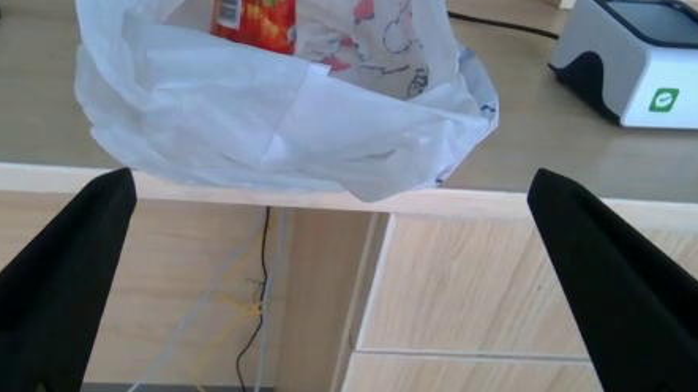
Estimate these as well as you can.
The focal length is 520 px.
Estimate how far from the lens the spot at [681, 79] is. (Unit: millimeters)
388 mm.

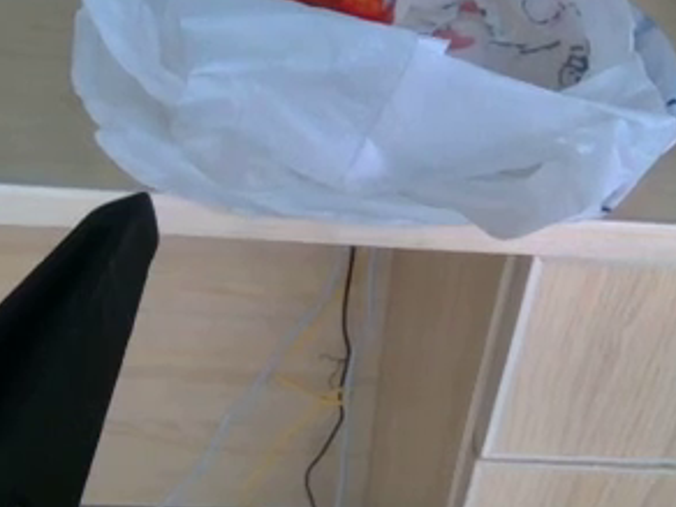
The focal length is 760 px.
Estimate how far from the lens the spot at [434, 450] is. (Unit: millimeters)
504 mm.

